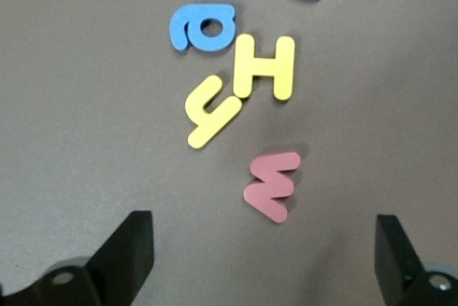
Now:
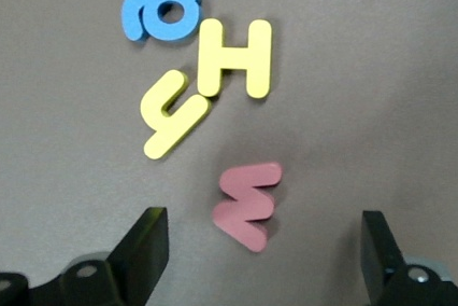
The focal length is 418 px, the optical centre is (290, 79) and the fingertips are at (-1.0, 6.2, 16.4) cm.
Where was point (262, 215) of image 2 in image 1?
[284, 193]
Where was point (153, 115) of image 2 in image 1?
[195, 112]
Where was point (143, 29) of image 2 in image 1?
[188, 41]
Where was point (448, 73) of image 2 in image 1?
[434, 82]
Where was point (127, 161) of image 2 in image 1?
[171, 149]
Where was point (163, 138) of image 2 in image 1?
[204, 131]
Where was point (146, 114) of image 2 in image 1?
[190, 112]
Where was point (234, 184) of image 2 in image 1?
[262, 169]
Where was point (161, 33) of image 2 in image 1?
[203, 45]
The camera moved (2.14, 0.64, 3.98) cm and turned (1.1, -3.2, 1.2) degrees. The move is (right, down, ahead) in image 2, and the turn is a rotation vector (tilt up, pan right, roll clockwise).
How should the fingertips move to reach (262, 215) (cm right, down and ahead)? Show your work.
Match in image 1: (284, 193)
Lens distortion: small
With the camera's turn undone = (284, 193) rotated by (-1.1, 3.2, -1.2) degrees = (310, 202)
Shift in x = 310 − 262 = 48 px
Pixels from centre = 310 − 290 = 20 px
Depth = (focal length × move right − pixels from centre × move ahead) ÷ shift = (418 × 2.14 − 20 × 3.98) ÷ 48 = (894.52 − 79.6) ÷ 48 = 814.92 ÷ 48 = 17.0 cm
Right of the camera = (x − centre x) × depth ÷ focal length = (262 − 290) × 17.0 ÷ 418 = -1.1 cm
Down from the camera = (y − centre y) × depth ÷ focal length = (215 − 79) × 17.0 ÷ 418 = 5.5 cm
From the fingertips = (right, down, depth) − fingertips = (-1.1, 5.5, 17.0) − (-1.0, 6.2, 16.4) = (-0.1, -0.7, 0.6) cm
Between the fingers? maybe
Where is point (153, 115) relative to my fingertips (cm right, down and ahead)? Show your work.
Match in image 1: (195, 112)
Lens distortion: small
With the camera's turn undone = (195, 112) rotated by (-1.1, 3.2, -1.2) degrees = (220, 121)
Shift in x = 220 − 153 = 67 px
Pixels from centre = 220 − 290 = -70 px
Depth = (focal length × move right − pixels from centre × move ahead) ÷ shift = (418 × 2.14 − (-70) × 3.98) ÷ 67 = (894.52 − (-278.6)) ÷ 67 = 1173.12 ÷ 67 = 17.5 cm
Right of the camera = (x − centre x) × depth ÷ focal length = (153 − 290) × 17.5 ÷ 418 = -5.7 cm
Down from the camera = (y − centre y) × depth ÷ focal length = (115 − 79) × 17.5 ÷ 418 = 1.5 cm
From the fingertips = (right, down, depth) − fingertips = (-5.7, 1.5, 17.5) − (-1.0, 6.2, 16.4) = (-4.7, -4.7, 1.1) cm
Between the fingers? no
